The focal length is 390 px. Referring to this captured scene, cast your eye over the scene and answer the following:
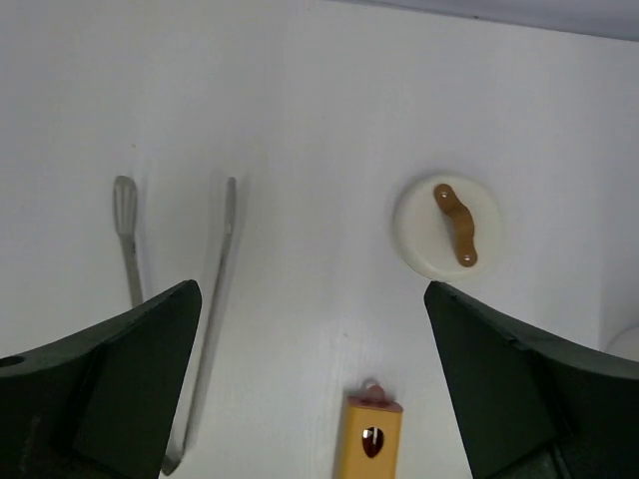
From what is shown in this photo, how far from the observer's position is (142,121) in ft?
1.297

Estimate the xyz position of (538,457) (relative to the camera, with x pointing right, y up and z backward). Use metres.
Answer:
(0.045, -0.044, -0.080)

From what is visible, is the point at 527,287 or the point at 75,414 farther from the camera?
the point at 527,287

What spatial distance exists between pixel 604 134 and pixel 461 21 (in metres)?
0.200

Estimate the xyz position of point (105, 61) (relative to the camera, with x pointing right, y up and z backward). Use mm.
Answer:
(-224, 189, -401)

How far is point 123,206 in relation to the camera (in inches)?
15.09

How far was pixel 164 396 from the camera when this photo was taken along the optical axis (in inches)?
4.60

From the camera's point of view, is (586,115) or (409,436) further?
(586,115)

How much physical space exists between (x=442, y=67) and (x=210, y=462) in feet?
1.522

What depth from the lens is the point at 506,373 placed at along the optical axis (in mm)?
93

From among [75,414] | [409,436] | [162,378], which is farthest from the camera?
[409,436]

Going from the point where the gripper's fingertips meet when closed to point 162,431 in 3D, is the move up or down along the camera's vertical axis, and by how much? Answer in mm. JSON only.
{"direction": "down", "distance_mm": 37}

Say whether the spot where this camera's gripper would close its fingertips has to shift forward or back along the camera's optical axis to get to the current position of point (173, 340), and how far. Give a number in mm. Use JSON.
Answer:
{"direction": "back", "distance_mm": 26}

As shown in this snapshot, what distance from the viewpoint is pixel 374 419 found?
0.348 m

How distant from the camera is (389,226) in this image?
39.5 cm

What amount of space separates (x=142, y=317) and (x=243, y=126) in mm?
327

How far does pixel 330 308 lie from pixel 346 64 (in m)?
0.258

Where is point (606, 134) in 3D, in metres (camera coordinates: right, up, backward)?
(0.312, 0.119, -0.421)

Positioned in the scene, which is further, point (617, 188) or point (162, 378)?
point (617, 188)

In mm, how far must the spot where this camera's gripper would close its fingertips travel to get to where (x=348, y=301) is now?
240

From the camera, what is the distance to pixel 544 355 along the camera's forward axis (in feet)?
0.267

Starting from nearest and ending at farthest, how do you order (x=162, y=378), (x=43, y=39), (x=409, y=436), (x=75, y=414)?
(x=75, y=414)
(x=162, y=378)
(x=409, y=436)
(x=43, y=39)

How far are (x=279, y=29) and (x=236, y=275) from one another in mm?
267

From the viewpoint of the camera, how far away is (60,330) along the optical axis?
365 millimetres

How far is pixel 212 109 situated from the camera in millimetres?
401

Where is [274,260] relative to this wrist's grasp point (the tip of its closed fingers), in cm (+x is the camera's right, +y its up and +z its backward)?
(-4.4, 0.2, -23.5)

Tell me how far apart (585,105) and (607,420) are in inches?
18.63
